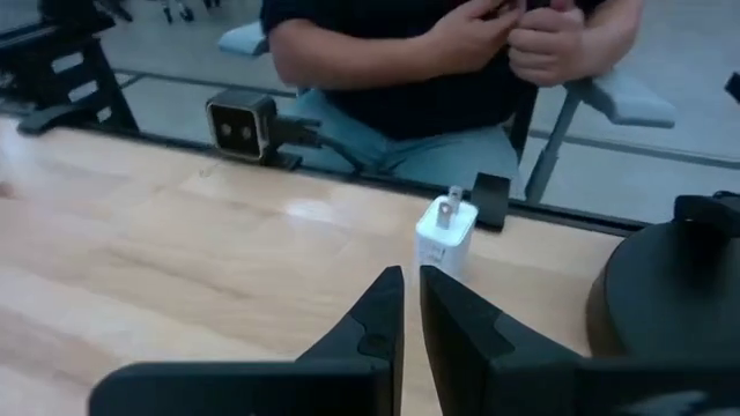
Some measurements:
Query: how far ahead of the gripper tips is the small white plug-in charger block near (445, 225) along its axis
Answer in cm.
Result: 7.7 cm
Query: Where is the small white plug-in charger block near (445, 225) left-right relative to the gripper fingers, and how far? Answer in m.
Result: Right by 0.026 m
